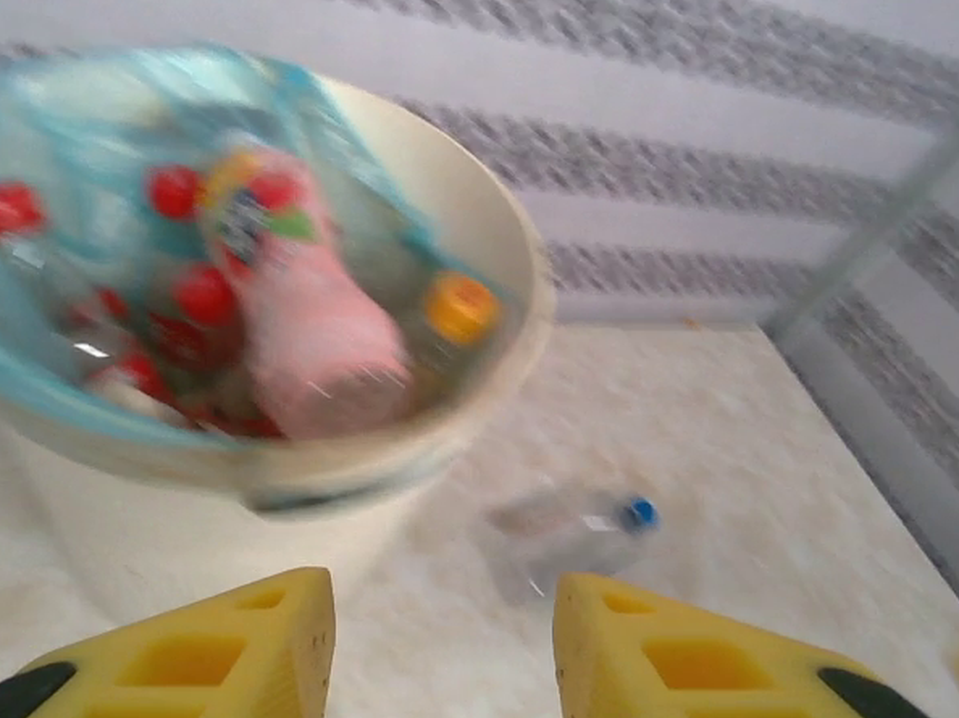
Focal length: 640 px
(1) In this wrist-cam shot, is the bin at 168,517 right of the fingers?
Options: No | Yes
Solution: No
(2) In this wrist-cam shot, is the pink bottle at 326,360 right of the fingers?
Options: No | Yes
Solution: No
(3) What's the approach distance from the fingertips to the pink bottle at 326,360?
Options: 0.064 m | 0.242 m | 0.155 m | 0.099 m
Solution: 0.155 m
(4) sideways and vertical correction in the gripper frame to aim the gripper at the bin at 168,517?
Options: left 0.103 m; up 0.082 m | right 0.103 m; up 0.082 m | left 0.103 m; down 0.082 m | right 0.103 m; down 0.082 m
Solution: left 0.103 m; down 0.082 m
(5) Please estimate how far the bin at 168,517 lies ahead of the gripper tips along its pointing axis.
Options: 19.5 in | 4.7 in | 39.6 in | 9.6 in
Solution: 4.7 in
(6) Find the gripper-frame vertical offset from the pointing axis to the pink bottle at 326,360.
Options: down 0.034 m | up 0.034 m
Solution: down 0.034 m
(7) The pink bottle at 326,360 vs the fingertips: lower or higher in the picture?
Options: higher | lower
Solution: higher
